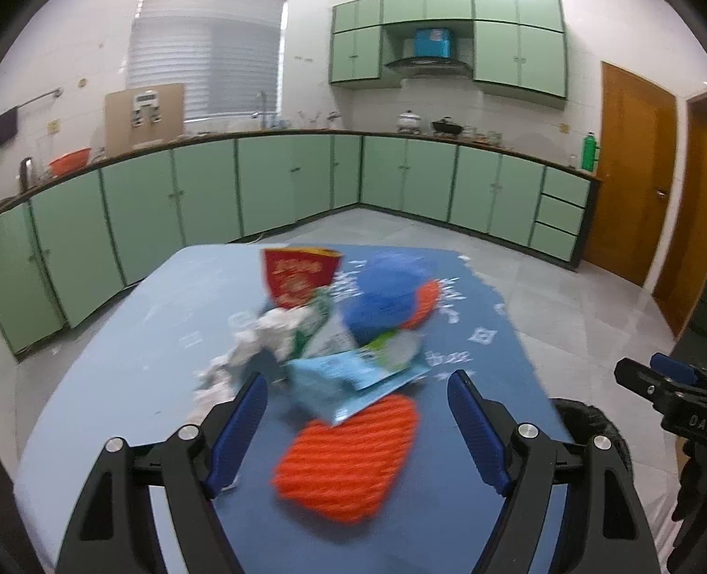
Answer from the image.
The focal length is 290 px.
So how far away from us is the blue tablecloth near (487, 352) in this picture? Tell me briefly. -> It's about 28.5 cm away.
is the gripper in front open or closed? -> The gripper is open.
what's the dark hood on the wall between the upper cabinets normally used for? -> It draws away smoke and steam from cooking.
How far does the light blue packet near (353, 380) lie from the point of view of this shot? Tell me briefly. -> Somewhere near 19.3 cm.
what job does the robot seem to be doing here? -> Clearing trash off the table
